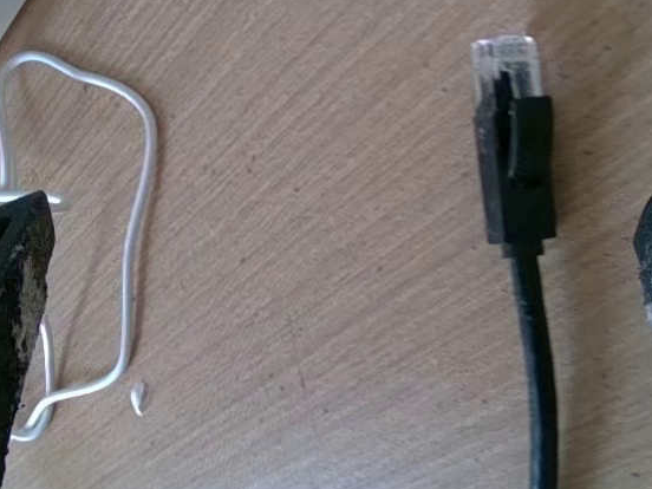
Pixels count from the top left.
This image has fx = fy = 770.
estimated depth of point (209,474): 22.7 cm
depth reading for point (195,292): 22.5 cm
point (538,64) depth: 16.0 cm
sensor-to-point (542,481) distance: 15.9 cm
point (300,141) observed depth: 19.9 cm
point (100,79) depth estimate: 24.0 cm
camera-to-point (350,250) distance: 19.3 cm
